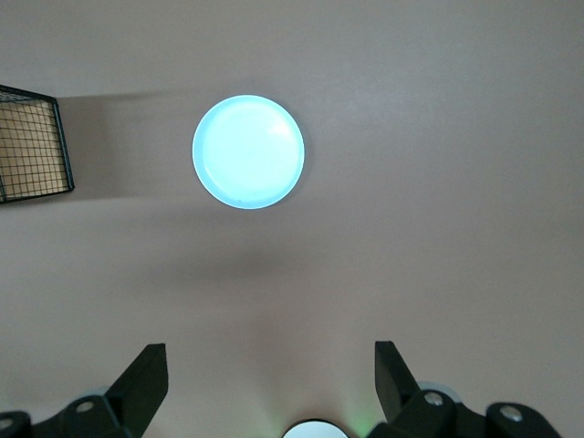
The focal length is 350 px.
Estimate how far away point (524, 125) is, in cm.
57.5
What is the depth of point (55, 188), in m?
0.603
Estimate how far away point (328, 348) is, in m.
0.670
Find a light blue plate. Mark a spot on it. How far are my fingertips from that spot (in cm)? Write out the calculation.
Where the fingertips would meet: pixel (271, 348), depth ≈ 16.4 cm
Light blue plate: pixel (248, 145), depth ≈ 59.4 cm
Forward = object depth - fingertip depth = 59.4 - 16.4 = 43.0 cm
Right of the fingertips ≈ -6.6 cm
Down from the fingertips ≈ -18.6 cm
Total distance = √(forward² + right² + down²) = √(43.0² + (-6.6)² + (-18.6)²) = 47.3 cm
